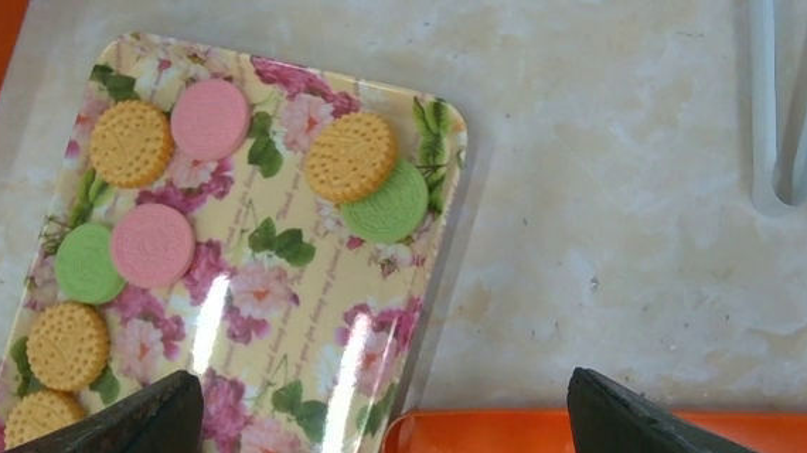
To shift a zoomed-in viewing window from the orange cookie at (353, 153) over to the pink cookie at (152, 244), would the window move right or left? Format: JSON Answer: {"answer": "left"}
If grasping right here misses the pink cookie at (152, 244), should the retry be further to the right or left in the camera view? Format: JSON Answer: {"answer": "left"}
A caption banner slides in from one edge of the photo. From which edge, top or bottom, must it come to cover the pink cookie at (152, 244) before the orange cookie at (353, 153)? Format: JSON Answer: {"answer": "bottom"}
